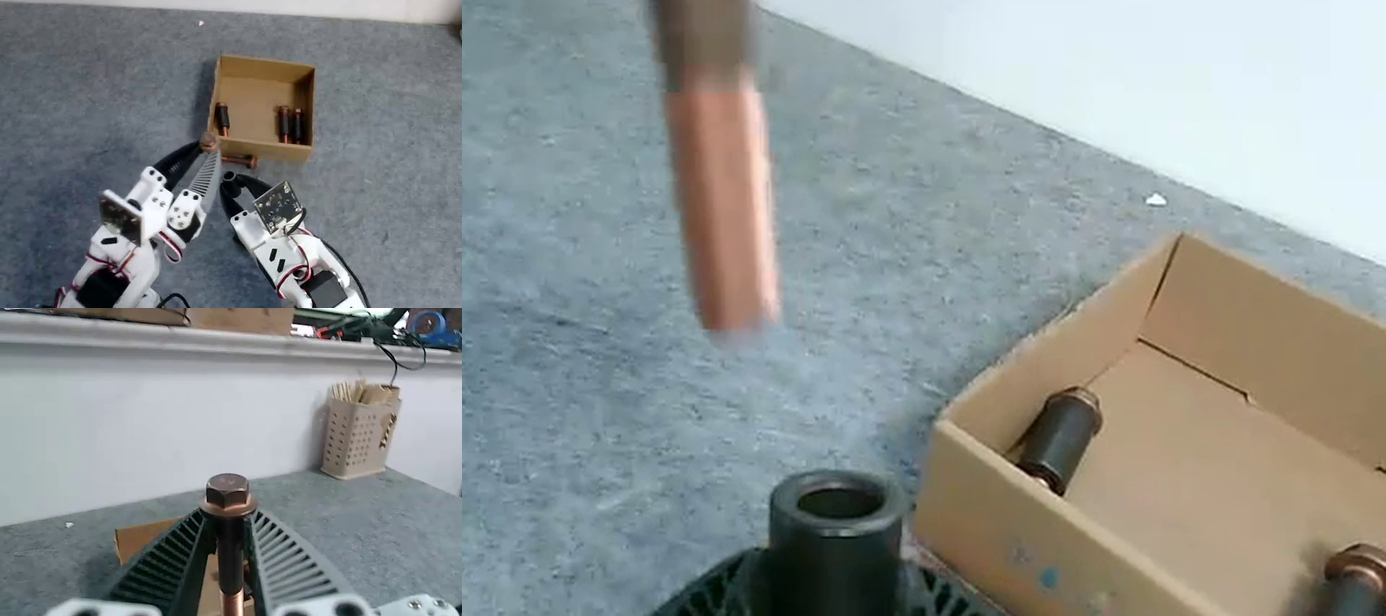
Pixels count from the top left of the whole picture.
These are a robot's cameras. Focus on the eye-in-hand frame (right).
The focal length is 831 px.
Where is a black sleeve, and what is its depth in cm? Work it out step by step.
Position in the image: (836, 594)
Edges: (771, 606), (910, 606)
Size in the image = 910 - 771 = 139 px
True size ~ 1.9 cm
Depth = focal length * true size / size in the image = 831 * 1.9 / 139 = 11.4 cm
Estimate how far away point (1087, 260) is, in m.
0.39
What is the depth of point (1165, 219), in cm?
42.8
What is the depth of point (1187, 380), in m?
0.33
